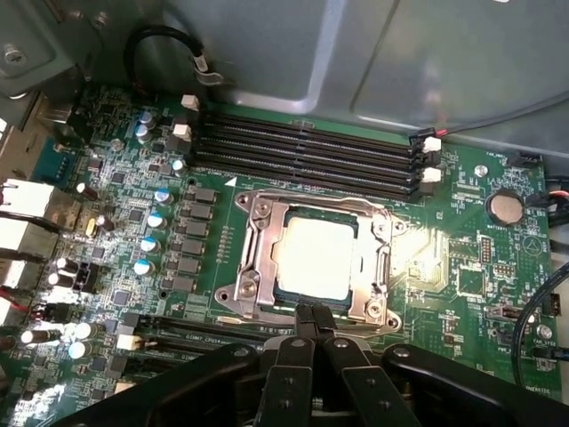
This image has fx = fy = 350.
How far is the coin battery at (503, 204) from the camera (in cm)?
20.3
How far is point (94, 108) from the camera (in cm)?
21.8
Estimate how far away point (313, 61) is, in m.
0.19
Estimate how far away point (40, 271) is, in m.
0.18
